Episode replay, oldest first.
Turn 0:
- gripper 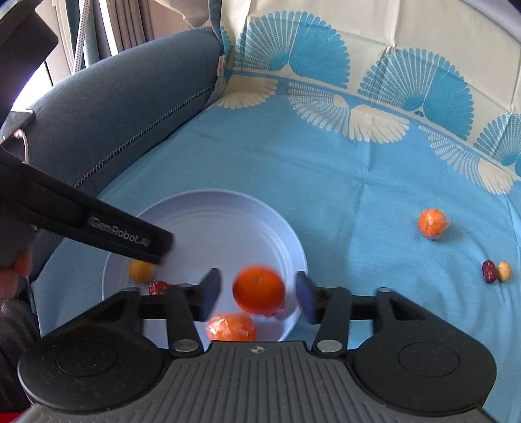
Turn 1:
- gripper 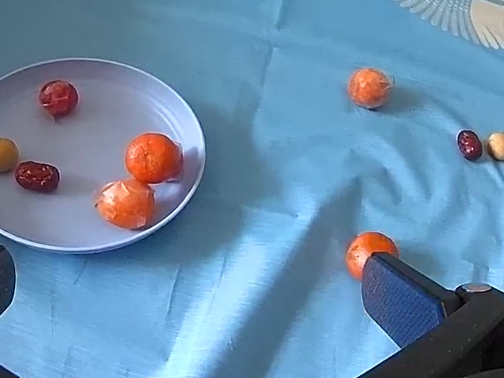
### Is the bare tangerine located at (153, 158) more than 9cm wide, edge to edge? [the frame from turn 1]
no

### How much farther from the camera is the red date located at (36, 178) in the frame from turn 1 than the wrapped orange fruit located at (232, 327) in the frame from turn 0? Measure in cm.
20.6cm

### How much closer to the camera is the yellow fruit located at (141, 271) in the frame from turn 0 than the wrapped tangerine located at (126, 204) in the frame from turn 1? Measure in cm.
14.8cm

